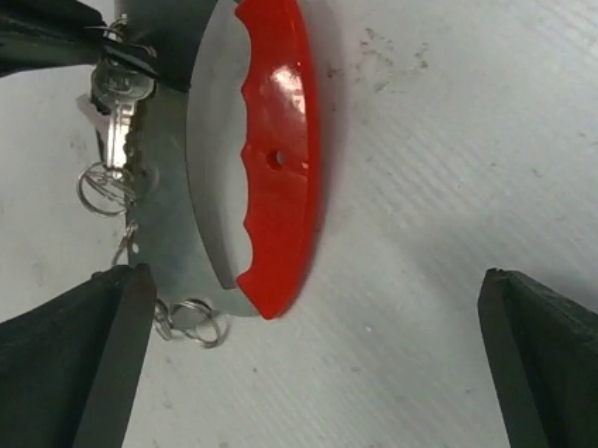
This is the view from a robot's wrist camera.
* **Euclidean the spot at pixel <533, 114>–the spot at pixel <177, 193> (inches):** 5.2
* **the spot at pixel <502, 313> depth from viewpoint (inches):** 5.2
* **depth separation the spot at pixel <255, 296> to the spot at pixel <34, 243> (inches):** 4.5
* **camera-to-spot at pixel <177, 193> distance (inches):** 9.2
* **the spot at pixel <34, 243> / the spot at pixel <303, 230> distance (inches):** 7.7
* **distant one of the spot at pixel <303, 230>, the spot at pixel <533, 114>:** spot at pixel <303, 230>
* **range the spot at pixel <255, 296> to the spot at pixel <576, 117> (inches):** 4.8
